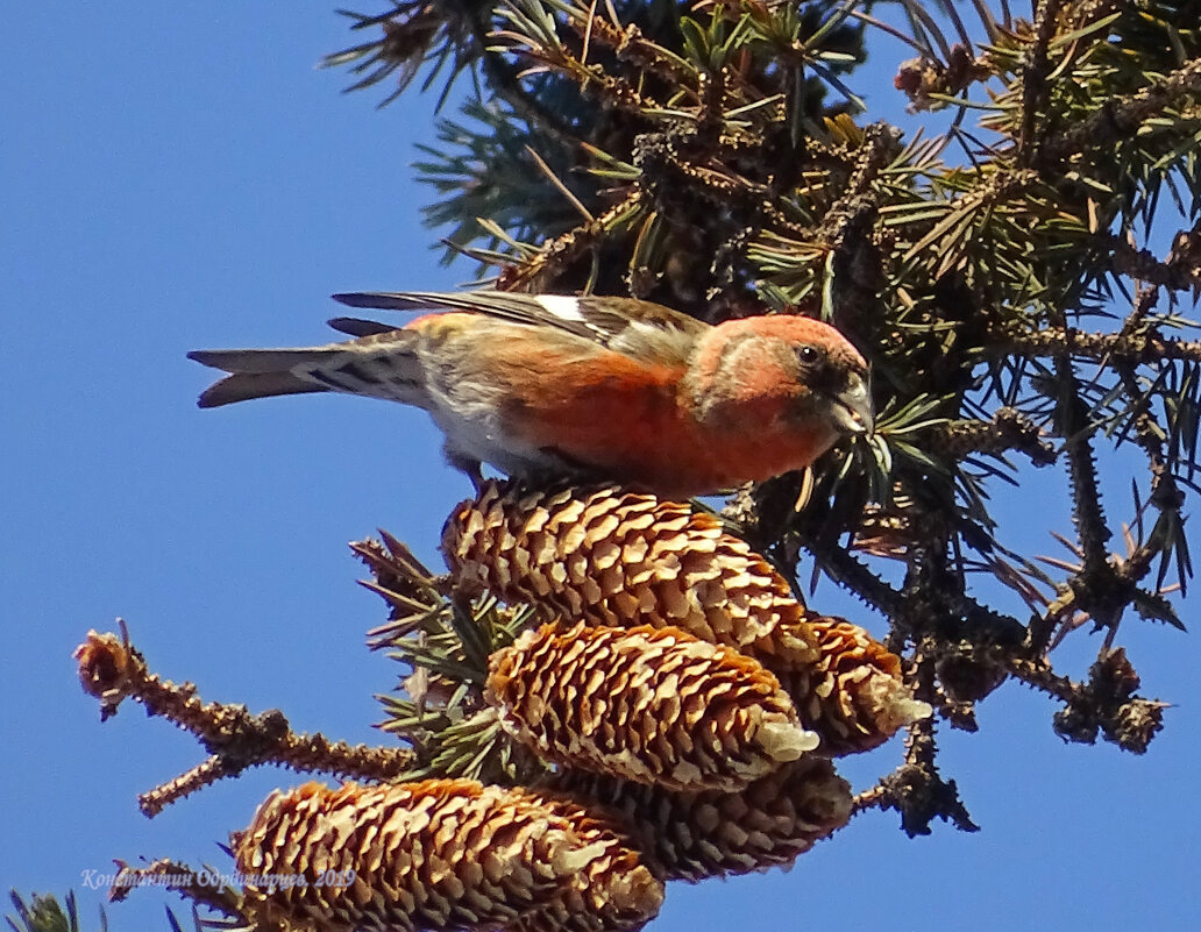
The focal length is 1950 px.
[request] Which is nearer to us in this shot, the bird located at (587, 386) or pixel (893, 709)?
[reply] Pixel (893, 709).
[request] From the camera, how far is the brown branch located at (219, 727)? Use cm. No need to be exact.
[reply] 39 centimeters.
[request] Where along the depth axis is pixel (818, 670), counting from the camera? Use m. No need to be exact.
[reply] 0.37 meters.
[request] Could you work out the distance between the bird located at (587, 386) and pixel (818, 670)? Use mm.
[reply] 105 millimeters.
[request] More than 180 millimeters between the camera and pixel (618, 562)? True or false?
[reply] True.
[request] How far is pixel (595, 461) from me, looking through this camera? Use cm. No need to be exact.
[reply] 44 centimeters.
